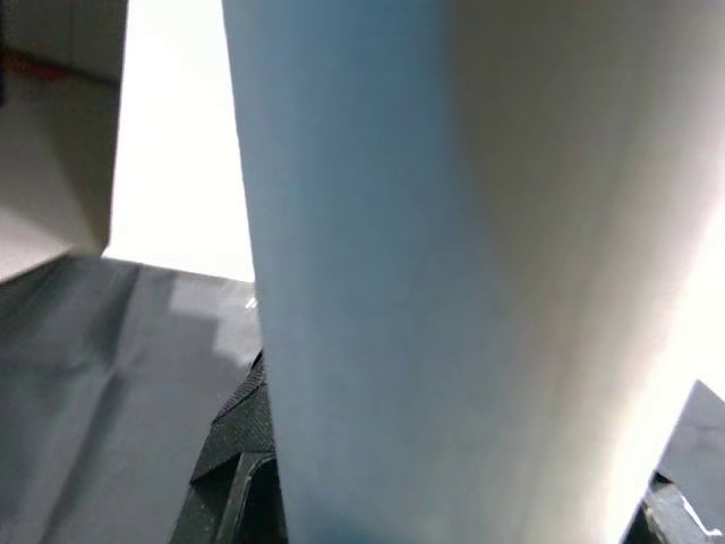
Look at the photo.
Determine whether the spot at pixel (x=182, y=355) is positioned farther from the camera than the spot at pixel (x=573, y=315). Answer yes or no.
yes
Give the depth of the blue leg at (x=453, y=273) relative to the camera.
The camera is 0.041m from the blue leg at (x=453, y=273).
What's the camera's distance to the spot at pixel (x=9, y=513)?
I'd estimate 0.236m.
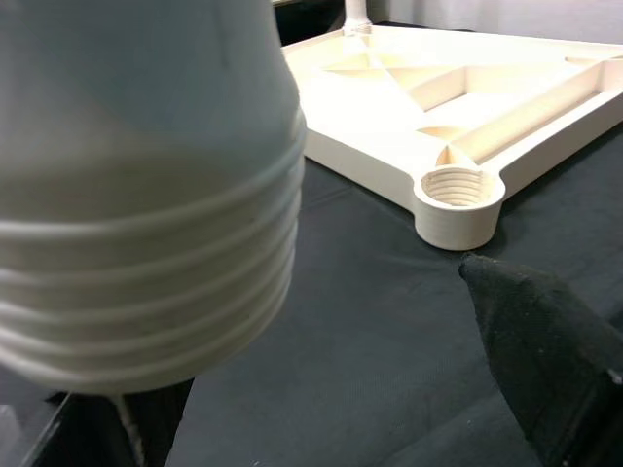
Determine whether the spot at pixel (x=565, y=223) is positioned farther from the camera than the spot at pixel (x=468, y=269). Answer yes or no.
yes
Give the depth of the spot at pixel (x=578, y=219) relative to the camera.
The camera is 0.269m from the spot at pixel (x=578, y=219).
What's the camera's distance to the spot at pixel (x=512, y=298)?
I'd estimate 0.079m.
